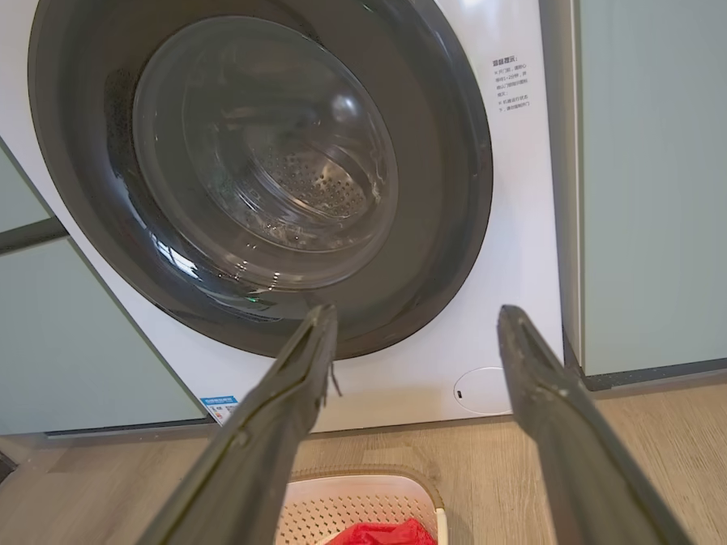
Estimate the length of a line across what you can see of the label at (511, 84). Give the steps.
Real size ≈ 5.0 cm
Edge pixels: (508, 55), (514, 109)
Size in pixels = √((514 - 508)² + (109 - 55)²) = 54 px
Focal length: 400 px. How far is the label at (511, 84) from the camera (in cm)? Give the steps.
Distance = focal length · real size / size in pixels = 400 · 5.0 / 54 = 37.0 cm
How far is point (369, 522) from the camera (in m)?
0.510
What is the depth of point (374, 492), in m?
0.492
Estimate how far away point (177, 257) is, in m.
0.508
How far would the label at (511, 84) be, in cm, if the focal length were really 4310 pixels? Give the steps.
Distance = focal length · real size / size in pixels = 4310 · 5.0 / 54 = 399.1 cm
